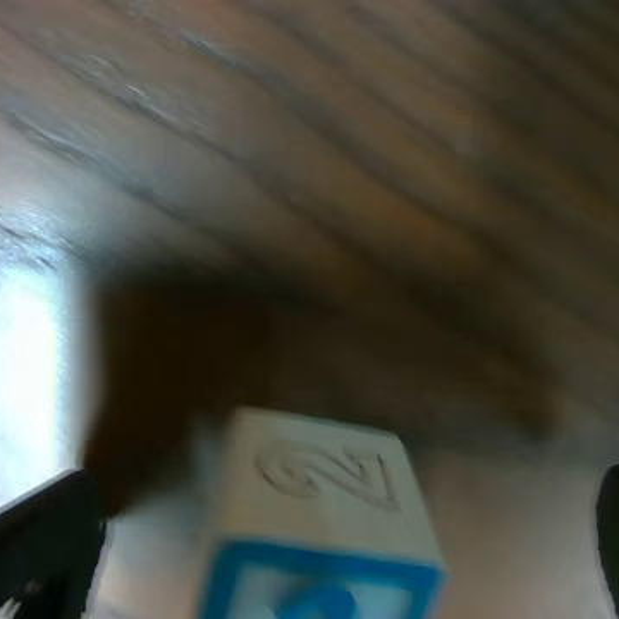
fingertip-to-block seen at (x=324, y=544) distance (metres): 0.027
